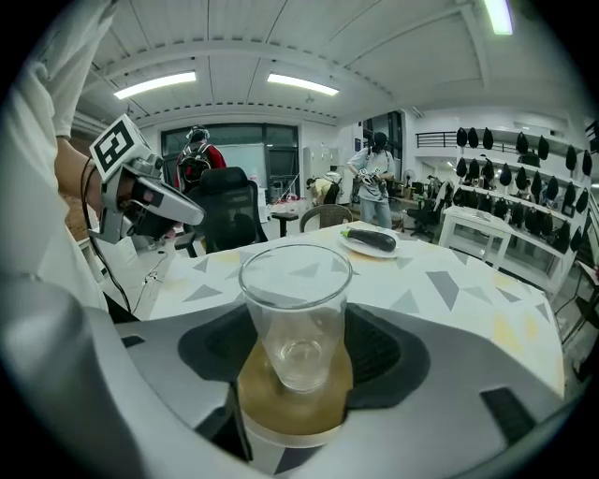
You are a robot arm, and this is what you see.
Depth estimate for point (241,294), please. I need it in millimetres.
approx. 230 mm
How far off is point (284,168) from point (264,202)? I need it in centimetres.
approx. 126.3 cm
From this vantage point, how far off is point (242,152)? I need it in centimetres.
approx. 323.2 cm
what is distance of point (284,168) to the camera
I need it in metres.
approx. 3.780 m
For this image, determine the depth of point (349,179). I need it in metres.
approx. 3.931 m
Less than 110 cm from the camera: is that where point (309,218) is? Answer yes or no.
no
